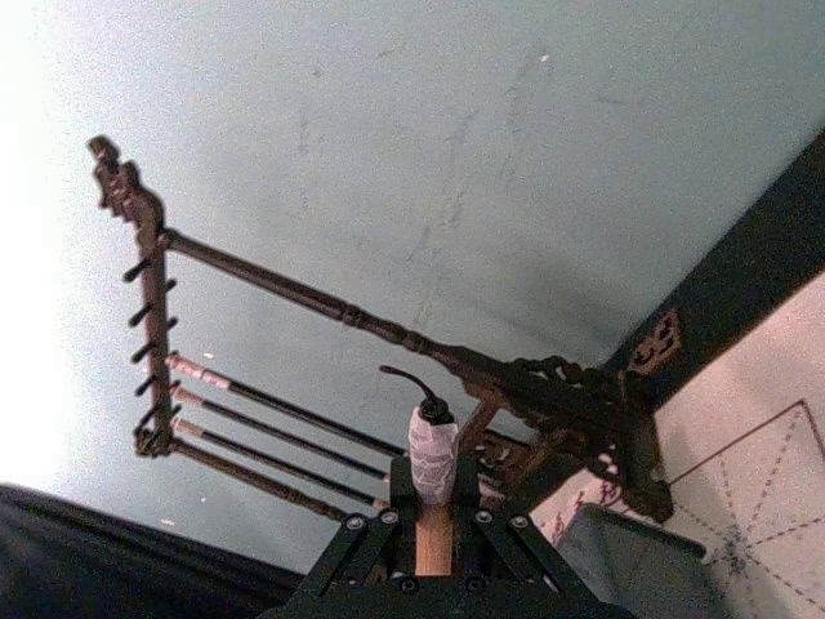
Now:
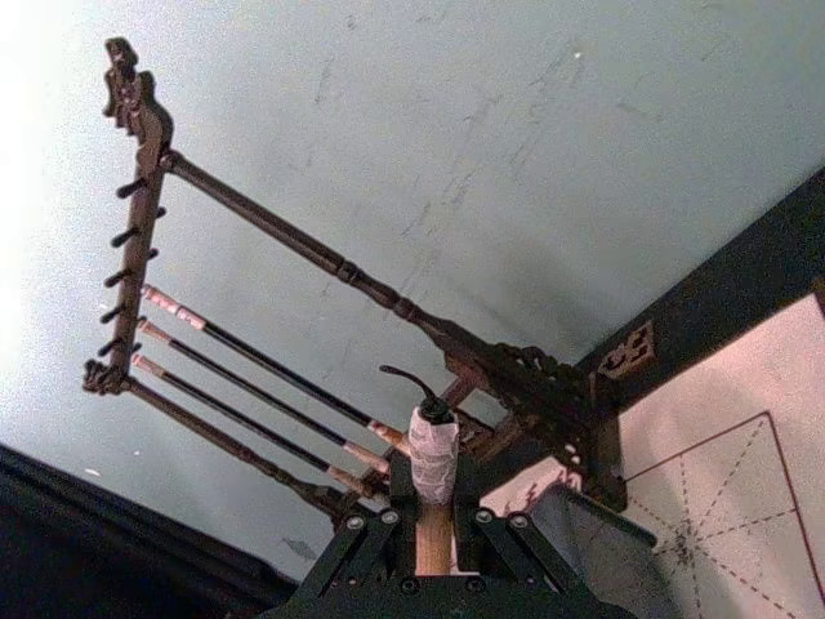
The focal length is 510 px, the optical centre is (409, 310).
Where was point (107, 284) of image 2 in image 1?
[134, 359]
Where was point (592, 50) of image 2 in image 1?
[558, 50]
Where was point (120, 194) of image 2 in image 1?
[127, 277]
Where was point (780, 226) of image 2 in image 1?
[793, 192]
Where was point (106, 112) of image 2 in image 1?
[101, 205]
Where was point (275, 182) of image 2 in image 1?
[277, 231]
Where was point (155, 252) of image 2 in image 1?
[174, 321]
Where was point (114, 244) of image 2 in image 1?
[132, 322]
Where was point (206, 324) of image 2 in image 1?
[231, 383]
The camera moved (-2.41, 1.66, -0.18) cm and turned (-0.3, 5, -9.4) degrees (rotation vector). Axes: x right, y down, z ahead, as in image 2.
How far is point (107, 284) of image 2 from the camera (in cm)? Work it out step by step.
In image 1: (134, 359)
Lens distortion: small
Corrected for the turn = (134, 359) rotated by (0.3, -5, 9.4) degrees = (69, 307)
Shift in x = 69 − 107 = -38 px
Pixels from centre = 69 − 409 = -340 px
Depth = (focal length × move right − pixels from centre × move ahead) / shift = (510 × (-2.41) − (-340) × (-0.18)) / (-38) = (-1229.1 − 61.2) / (-38) = -1290.3 / (-38) = 34.0 cm
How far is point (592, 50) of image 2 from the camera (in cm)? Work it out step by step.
In image 1: (558, 50)
Lens distortion: small
Corrected for the turn = (558, 50) rotated by (0.3, -5, 9.4) degrees = (551, 77)
Shift in x = 551 − 592 = -41 px
Pixels from centre = 551 − 409 = 142 px
Depth = (focal length × move right − pixels from centre × move ahead) / shift = (510 × (-2.41) − 142 × (-0.18)) / (-41) = (-1229.1 − (-25.56)) / (-41) = -1203.54 / (-41) = 29.4 cm
